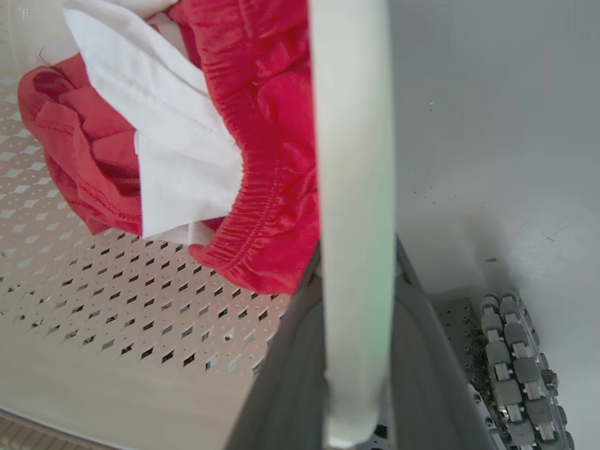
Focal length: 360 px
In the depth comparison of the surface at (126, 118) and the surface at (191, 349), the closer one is the surface at (126, 118).
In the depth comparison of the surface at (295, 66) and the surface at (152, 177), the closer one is the surface at (295, 66).
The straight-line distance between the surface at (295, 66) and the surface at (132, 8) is 9.0 centimeters.
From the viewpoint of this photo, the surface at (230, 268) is 18.1 centimeters away.
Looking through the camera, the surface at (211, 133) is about 17.0 centimeters away.
